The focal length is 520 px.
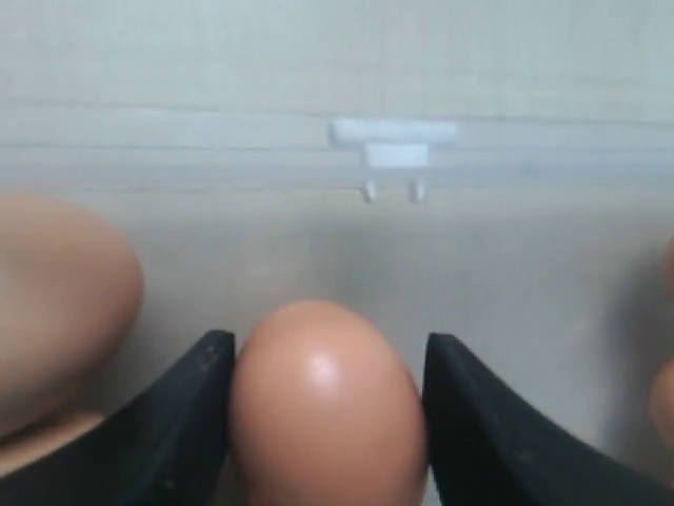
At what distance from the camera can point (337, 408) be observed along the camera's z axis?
0.093 metres

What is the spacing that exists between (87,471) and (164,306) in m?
0.067

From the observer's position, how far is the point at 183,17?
0.129 m

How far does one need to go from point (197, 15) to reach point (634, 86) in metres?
0.141

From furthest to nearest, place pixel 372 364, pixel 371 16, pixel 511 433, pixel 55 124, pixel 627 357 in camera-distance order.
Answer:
pixel 627 357, pixel 371 16, pixel 55 124, pixel 372 364, pixel 511 433

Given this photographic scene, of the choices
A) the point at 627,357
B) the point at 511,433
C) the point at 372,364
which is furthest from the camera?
the point at 627,357

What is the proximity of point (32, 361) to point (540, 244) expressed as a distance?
5.49 inches

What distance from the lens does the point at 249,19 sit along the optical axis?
13.4cm

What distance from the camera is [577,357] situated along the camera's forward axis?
0.555ft

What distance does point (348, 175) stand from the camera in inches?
5.64

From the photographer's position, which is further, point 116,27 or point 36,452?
point 116,27

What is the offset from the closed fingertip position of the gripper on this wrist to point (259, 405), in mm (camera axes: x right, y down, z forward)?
(-13, 0, -24)

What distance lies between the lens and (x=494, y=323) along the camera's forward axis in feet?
0.522

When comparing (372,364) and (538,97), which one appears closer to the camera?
(372,364)

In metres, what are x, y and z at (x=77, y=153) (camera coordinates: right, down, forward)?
(-0.061, -0.018, 0.123)

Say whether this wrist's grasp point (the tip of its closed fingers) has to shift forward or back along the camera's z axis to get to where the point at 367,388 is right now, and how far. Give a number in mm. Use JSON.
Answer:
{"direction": "back", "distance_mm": 24}

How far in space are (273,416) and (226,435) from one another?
1.8 centimetres

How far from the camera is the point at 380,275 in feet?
0.483

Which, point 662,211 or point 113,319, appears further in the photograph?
point 662,211

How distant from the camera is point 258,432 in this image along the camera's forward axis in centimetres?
9.5

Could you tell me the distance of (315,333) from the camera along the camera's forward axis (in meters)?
0.102

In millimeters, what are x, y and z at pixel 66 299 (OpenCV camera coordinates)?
(-43, 11, 85)

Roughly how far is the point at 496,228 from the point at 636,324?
0.063m

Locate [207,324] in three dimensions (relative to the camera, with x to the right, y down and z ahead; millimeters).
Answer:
(-33, 24, 133)

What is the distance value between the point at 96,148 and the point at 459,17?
0.106m

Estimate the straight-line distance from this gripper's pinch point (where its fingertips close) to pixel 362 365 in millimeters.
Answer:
23

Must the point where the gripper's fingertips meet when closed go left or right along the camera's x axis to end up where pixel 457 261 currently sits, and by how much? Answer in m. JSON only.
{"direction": "right", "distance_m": 0.037}
